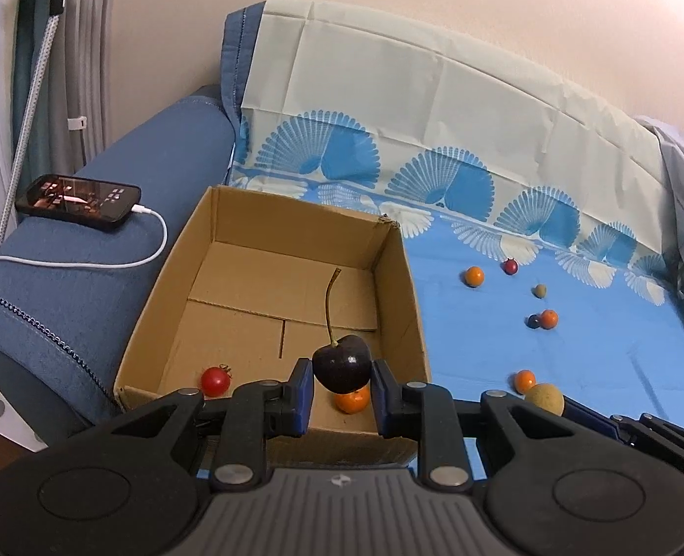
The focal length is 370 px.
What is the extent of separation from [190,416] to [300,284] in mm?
451

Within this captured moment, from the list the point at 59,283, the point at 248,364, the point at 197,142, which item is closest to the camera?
the point at 59,283

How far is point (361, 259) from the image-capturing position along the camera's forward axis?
22.54 inches

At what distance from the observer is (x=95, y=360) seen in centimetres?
27.2

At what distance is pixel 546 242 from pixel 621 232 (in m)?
0.290

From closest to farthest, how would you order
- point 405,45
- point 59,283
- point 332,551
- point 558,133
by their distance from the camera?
point 332,551 → point 59,283 → point 405,45 → point 558,133

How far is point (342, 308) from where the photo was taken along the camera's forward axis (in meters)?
0.516

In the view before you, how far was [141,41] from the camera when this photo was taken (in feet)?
2.426

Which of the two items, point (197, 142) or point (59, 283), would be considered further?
point (197, 142)

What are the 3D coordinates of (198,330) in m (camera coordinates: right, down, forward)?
(-0.177, 0.065, 0.427)

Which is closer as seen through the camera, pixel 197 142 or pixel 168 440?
pixel 168 440

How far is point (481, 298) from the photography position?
0.647 m

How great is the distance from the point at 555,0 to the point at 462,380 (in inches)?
38.27

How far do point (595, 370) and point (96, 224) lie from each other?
2.675 ft

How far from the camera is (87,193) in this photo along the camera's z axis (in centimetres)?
34.1

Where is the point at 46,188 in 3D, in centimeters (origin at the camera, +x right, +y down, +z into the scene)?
(-35.8, -10.9, 32.6)

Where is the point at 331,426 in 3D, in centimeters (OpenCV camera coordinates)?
(-1.1, 16.2, 37.8)

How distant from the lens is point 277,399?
0.105m

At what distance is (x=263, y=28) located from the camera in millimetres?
621

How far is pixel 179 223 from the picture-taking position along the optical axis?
1.447 feet

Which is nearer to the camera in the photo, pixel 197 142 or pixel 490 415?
pixel 490 415

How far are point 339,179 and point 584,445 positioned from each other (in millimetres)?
776

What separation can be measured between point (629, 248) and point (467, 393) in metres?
0.867
